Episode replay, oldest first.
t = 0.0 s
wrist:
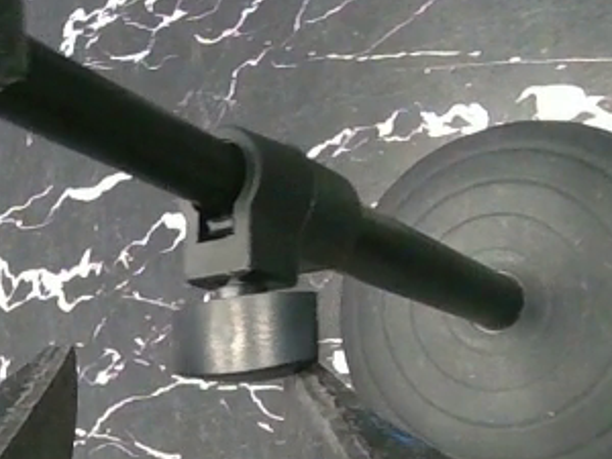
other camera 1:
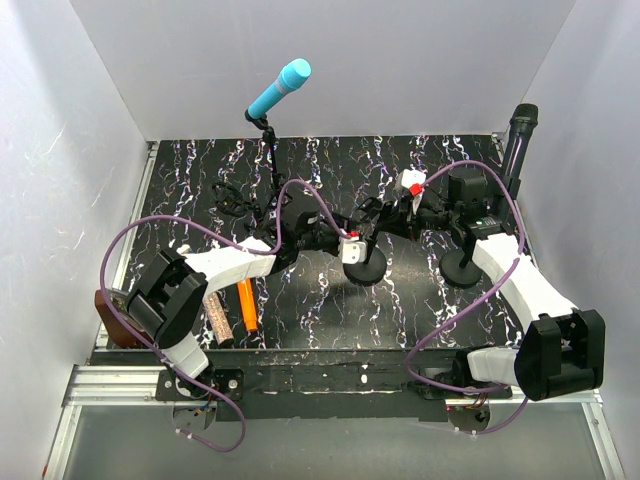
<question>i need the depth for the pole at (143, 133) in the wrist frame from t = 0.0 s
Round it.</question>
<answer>roughly 0.11 meters</answer>
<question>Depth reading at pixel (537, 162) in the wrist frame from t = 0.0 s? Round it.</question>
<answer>roughly 0.25 meters</answer>
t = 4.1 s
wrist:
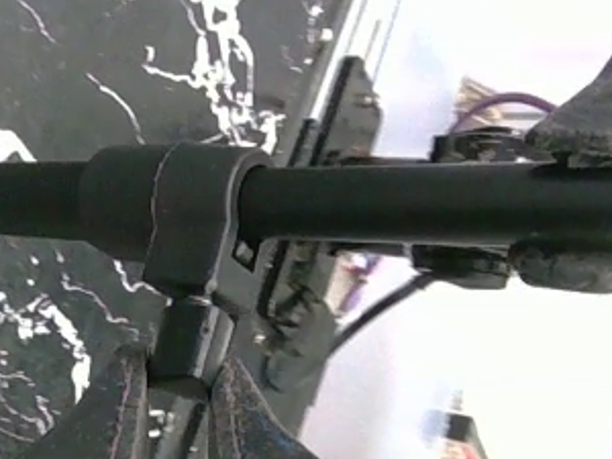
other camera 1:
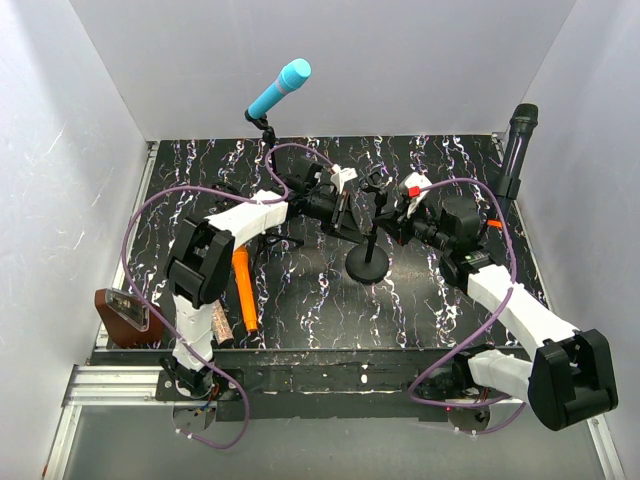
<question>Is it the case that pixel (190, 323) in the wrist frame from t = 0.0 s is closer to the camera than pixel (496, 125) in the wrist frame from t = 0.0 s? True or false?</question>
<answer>true</answer>
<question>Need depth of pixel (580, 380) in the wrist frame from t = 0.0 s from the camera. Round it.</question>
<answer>roughly 0.23 meters</answer>
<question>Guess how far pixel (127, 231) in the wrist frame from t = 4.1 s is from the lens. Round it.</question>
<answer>roughly 0.13 meters</answer>
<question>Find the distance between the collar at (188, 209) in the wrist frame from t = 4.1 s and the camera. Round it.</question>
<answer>roughly 0.13 meters</answer>
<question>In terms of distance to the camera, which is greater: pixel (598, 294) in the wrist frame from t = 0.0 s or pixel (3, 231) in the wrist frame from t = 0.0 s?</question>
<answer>pixel (3, 231) in the wrist frame from t = 0.0 s</answer>
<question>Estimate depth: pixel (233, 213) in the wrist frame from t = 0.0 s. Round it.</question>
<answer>roughly 0.13 meters</answer>
